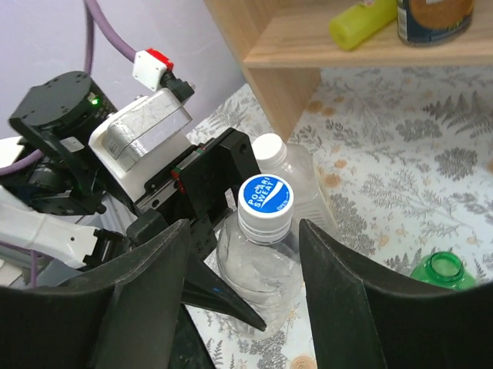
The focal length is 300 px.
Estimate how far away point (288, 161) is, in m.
0.350
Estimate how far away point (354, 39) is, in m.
0.373
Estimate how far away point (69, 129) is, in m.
0.207
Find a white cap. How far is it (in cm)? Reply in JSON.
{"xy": [266, 197], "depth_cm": 15.8}
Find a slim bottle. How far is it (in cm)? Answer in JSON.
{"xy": [259, 263], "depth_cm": 18.4}
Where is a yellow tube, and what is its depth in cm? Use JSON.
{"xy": [358, 22], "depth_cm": 36.5}
